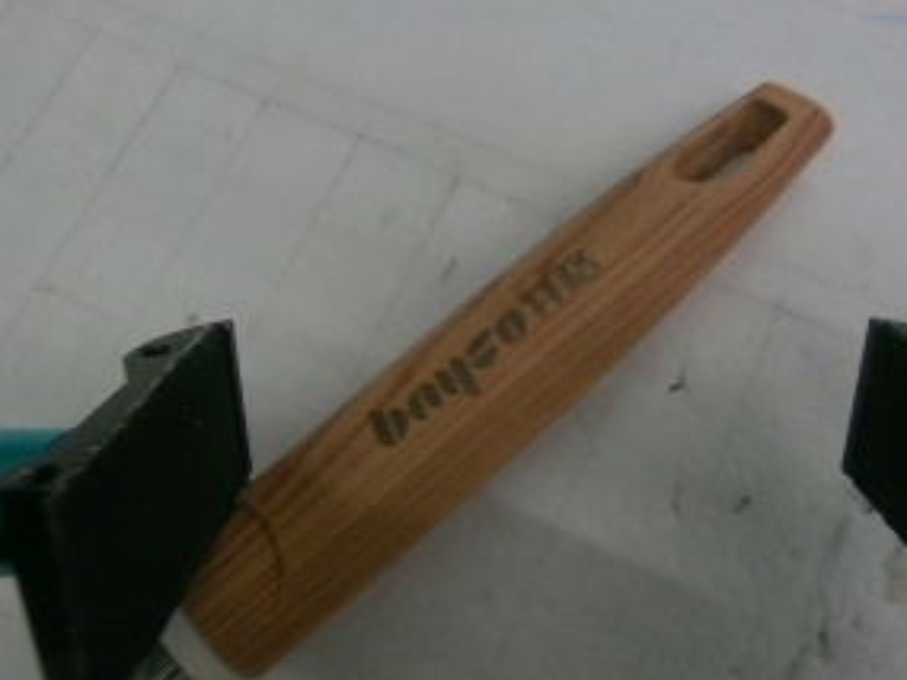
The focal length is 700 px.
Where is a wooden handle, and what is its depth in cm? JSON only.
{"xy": [413, 445], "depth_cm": 9.0}
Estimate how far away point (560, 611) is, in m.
0.10
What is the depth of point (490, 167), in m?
0.12
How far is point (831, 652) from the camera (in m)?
0.10
